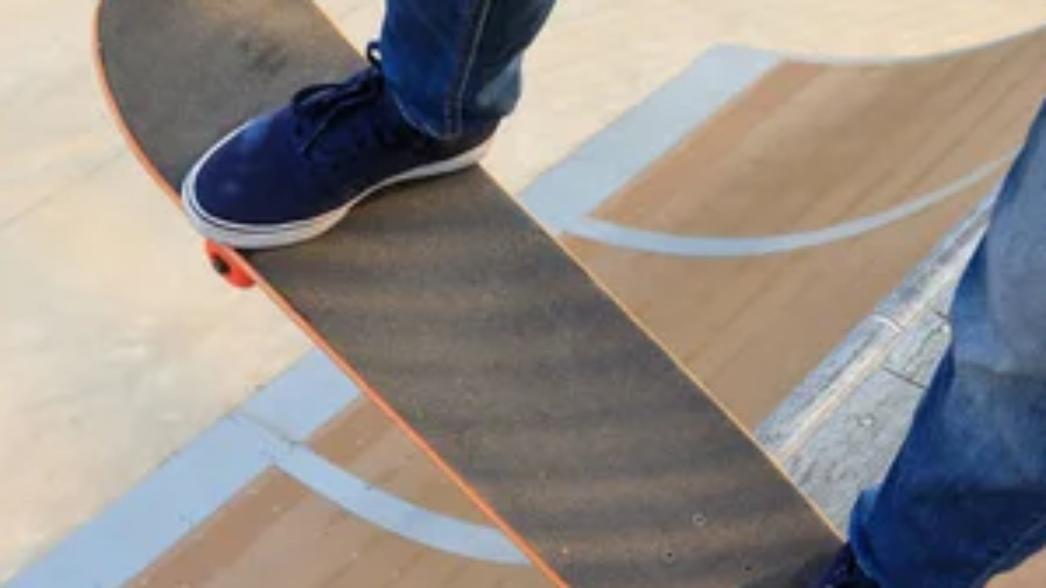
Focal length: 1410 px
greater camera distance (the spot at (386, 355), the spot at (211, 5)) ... the spot at (211, 5)
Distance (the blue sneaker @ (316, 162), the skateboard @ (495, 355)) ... 0.18 m
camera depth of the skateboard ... 0.99 m
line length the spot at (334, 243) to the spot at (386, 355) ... 0.10 m
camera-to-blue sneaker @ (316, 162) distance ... 0.95 m
